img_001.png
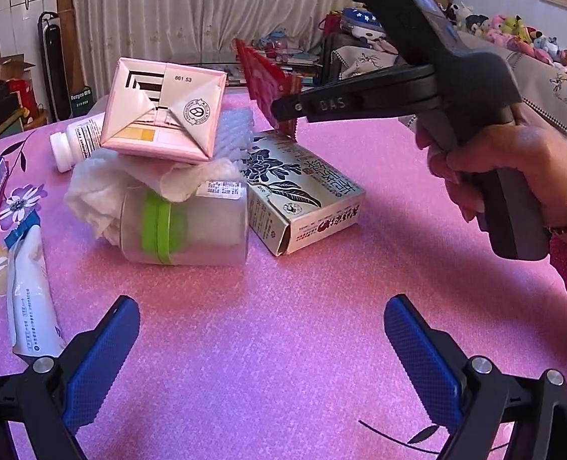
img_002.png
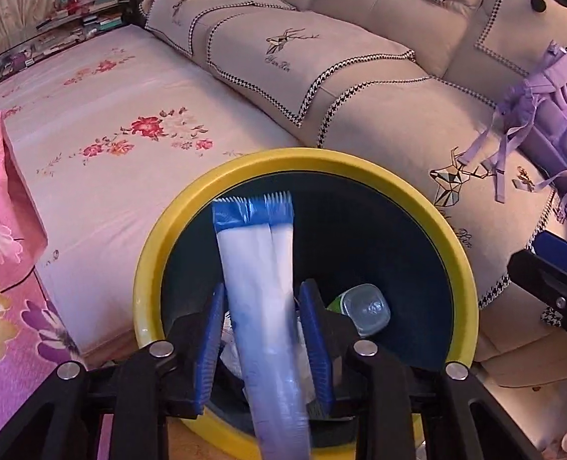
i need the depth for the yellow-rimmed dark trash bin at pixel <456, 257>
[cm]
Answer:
20.4
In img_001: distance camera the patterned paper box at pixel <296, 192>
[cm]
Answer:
20.7
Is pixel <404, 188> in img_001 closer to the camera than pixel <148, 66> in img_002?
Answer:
Yep.
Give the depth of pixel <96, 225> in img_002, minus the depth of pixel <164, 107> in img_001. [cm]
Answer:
60.0
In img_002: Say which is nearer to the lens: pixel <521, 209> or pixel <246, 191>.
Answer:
pixel <246, 191>
